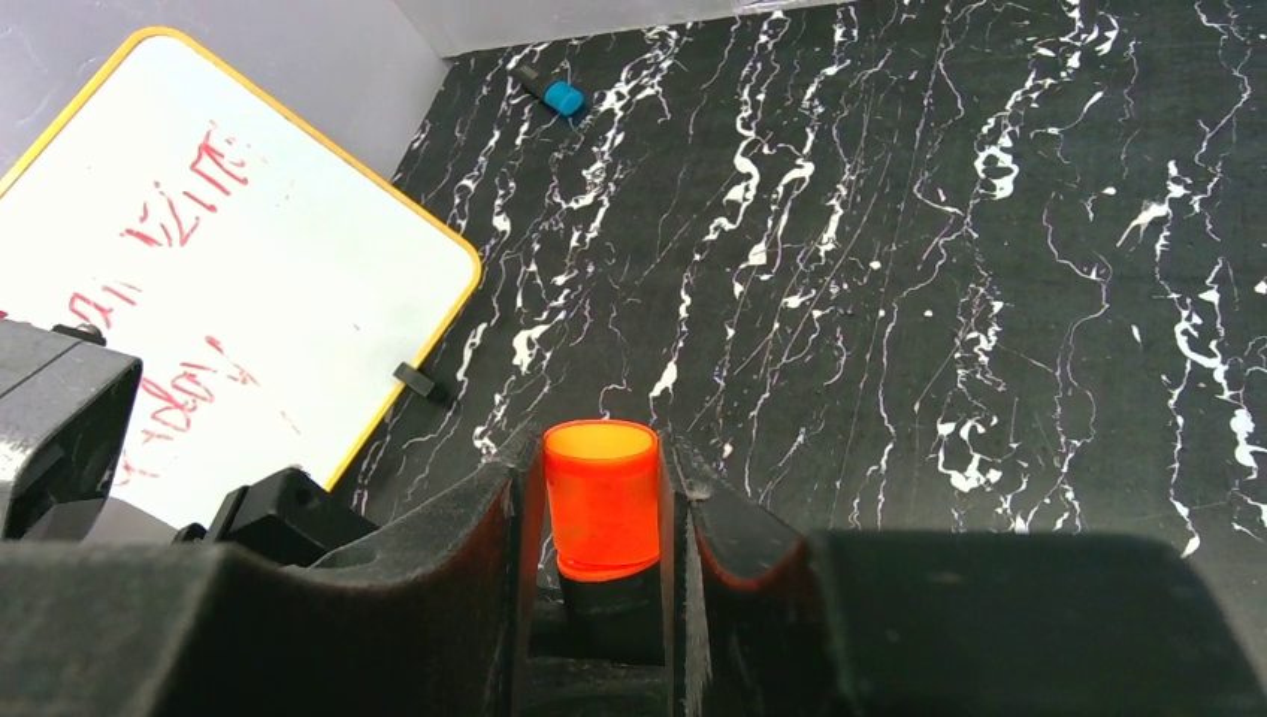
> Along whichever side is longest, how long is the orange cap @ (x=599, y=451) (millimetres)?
It's 38 mm long.
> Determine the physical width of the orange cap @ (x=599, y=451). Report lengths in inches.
0.9 in
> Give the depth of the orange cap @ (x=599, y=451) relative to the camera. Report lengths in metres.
Depth: 0.142 m.
